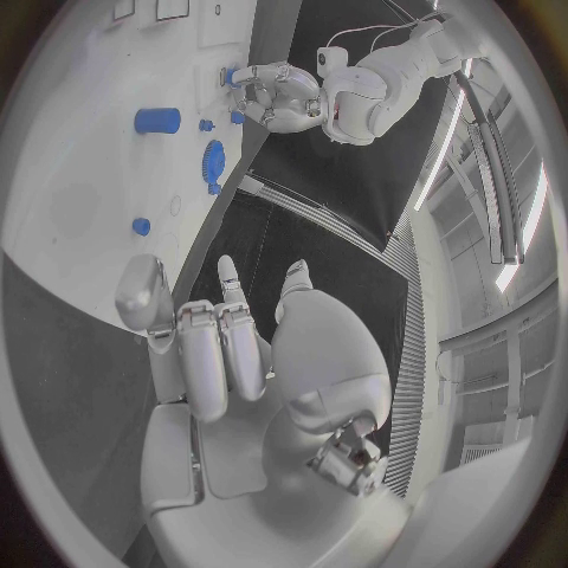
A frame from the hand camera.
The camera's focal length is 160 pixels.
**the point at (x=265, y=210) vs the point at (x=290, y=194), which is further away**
the point at (x=290, y=194)

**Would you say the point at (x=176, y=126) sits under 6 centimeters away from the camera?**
no

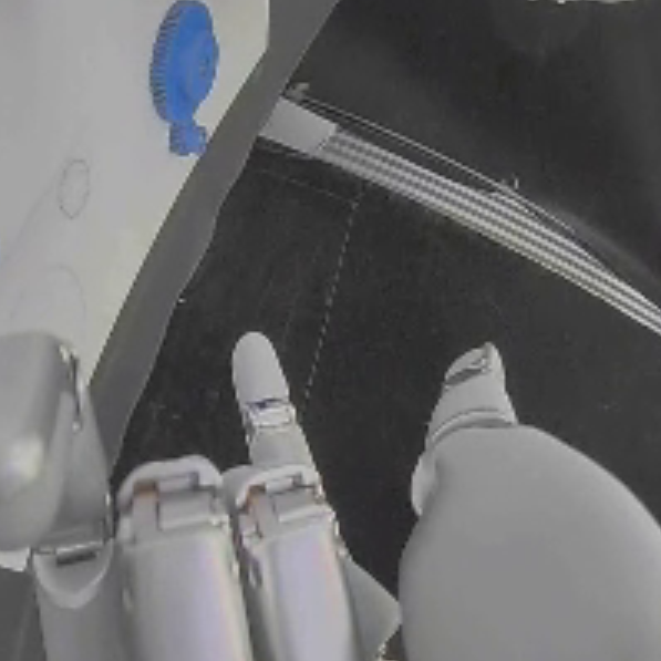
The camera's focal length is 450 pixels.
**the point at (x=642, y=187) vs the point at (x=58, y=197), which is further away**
the point at (x=642, y=187)

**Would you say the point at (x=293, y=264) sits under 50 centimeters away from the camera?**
no

